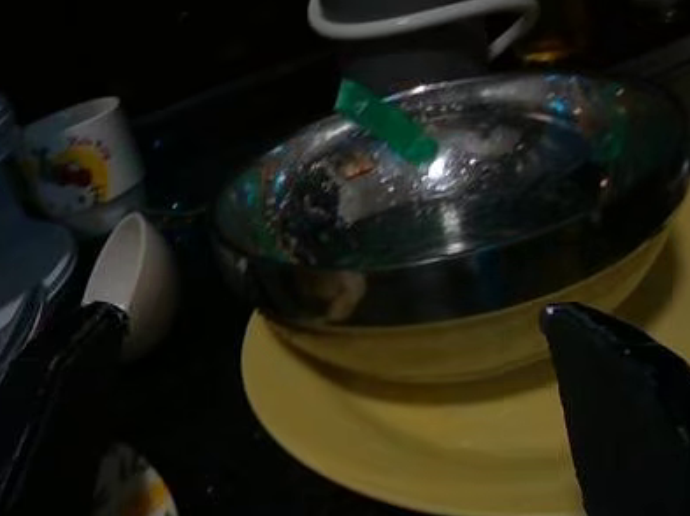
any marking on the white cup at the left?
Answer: Yes, it has a printed design with red and yellow on its side.
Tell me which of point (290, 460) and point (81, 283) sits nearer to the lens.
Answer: point (290, 460)
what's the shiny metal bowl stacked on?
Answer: It's sitting on a yellow bowl.
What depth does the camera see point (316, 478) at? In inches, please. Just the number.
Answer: 9.7
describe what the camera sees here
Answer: A dim view of dishes on a dark surface, with a shiny metal bowl and yellow dishware between two dark gripper fingers, and white cups and other dishes around them.
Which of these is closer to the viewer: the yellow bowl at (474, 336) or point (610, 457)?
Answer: point (610, 457)
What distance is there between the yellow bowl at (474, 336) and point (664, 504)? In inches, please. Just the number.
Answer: 5.5
